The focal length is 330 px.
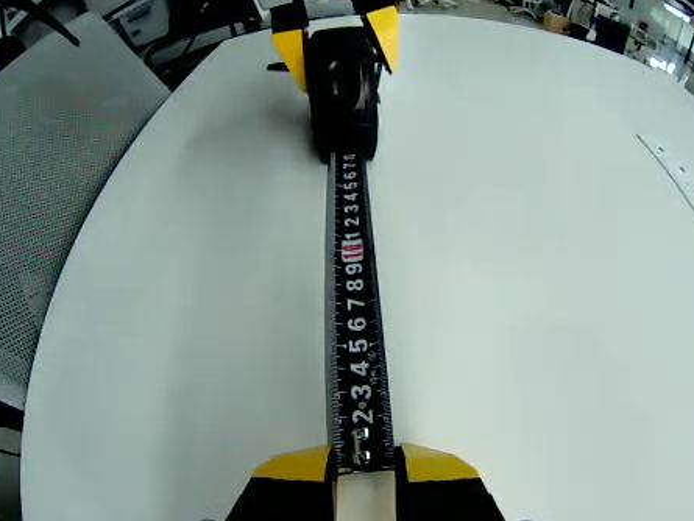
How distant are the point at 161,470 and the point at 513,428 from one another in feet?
0.54

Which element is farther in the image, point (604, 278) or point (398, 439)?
point (604, 278)

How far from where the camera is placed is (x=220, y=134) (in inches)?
10.83

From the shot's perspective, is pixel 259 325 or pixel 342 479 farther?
pixel 259 325

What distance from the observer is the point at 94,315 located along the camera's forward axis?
0.17m

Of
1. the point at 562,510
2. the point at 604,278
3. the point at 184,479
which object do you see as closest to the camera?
the point at 562,510

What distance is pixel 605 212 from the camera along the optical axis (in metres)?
0.18

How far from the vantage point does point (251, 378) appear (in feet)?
0.47

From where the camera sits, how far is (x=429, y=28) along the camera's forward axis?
0.43m

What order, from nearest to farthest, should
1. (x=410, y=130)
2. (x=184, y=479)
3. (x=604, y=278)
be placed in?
(x=184, y=479), (x=604, y=278), (x=410, y=130)

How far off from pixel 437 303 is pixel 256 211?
0.12 meters

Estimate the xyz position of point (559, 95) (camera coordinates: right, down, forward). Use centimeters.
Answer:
(23.5, -19.4, 28.6)

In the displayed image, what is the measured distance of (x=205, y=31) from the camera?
0.88 meters

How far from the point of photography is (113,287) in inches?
7.29

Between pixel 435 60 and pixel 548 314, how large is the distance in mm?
334

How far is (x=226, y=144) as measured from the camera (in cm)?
26.2

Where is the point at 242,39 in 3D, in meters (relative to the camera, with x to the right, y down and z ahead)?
(-0.197, -0.423, 0.505)

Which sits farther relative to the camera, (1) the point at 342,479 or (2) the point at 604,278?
(2) the point at 604,278

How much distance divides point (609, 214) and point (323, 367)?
216 millimetres

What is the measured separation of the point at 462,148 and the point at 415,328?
0.482ft

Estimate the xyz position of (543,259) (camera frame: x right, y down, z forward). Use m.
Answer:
(0.110, -0.003, 0.164)

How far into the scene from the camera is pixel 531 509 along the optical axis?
0.09m

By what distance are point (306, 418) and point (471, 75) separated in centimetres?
36.3
